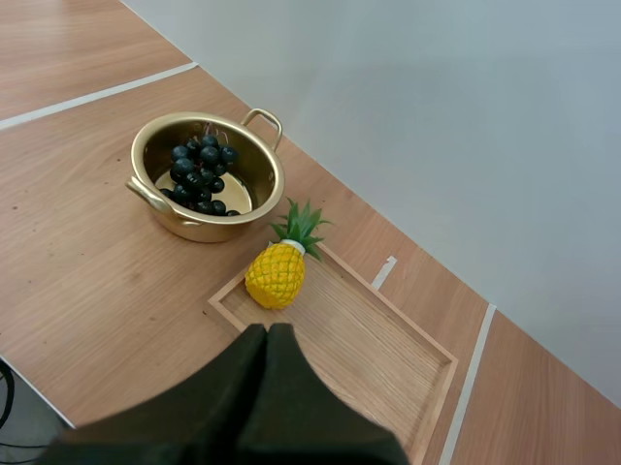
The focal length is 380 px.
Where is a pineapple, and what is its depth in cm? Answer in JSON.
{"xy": [275, 276], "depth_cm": 37.0}
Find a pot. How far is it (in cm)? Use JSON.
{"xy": [253, 191], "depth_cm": 49.2}
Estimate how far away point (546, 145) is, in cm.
41.3
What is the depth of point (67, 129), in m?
0.450
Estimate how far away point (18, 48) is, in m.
0.491
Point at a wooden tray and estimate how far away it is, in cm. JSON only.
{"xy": [384, 367], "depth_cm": 42.4}
